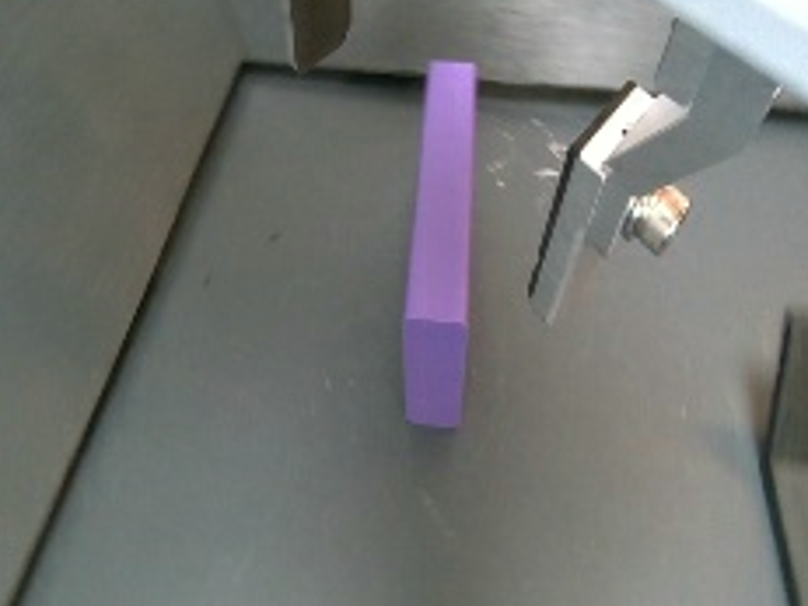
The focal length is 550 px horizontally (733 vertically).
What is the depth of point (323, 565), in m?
0.186
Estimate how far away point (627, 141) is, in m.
0.102
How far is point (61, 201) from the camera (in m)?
0.220
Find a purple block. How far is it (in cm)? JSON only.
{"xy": [442, 243], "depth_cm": 18.4}
